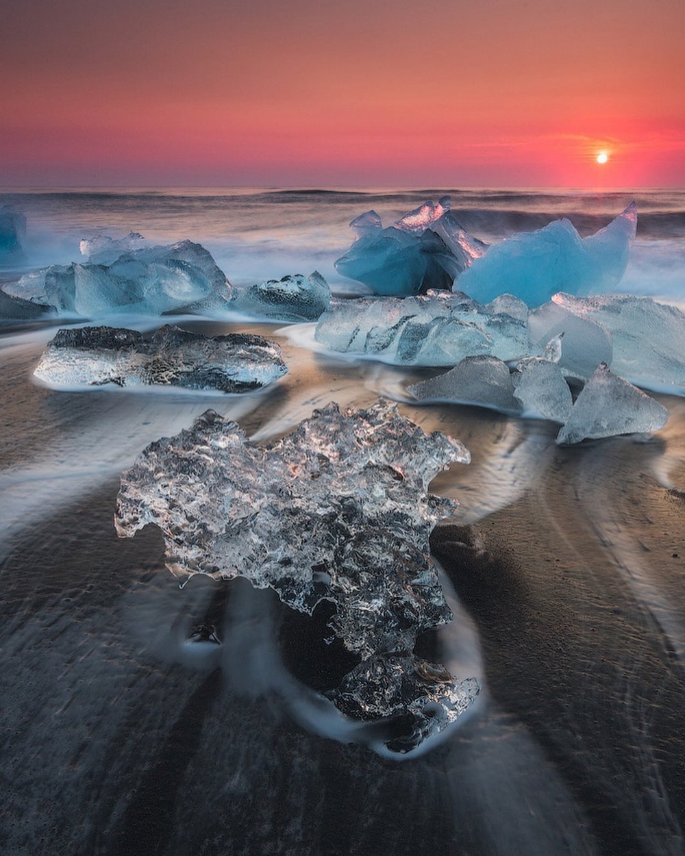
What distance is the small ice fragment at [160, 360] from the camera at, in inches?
Approximately 170.4 in.

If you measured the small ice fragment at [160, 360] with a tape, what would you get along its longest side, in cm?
It measures roughly 128.3 cm.

